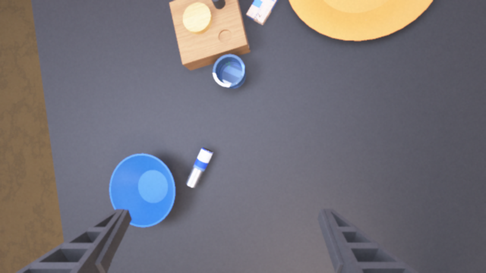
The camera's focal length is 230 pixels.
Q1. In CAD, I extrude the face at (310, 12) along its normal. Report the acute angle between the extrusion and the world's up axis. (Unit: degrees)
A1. 13°

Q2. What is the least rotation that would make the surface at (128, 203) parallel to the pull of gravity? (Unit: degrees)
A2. 41°

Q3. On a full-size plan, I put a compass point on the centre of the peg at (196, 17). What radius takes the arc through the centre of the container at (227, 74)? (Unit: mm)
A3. 103 mm

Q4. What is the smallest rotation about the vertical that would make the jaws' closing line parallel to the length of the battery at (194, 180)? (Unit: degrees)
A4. 64°

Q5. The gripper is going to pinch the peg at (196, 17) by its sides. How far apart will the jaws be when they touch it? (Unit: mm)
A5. 49 mm

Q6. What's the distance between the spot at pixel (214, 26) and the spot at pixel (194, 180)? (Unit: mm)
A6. 267 mm

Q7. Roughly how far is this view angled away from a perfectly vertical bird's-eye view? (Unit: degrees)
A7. 11°

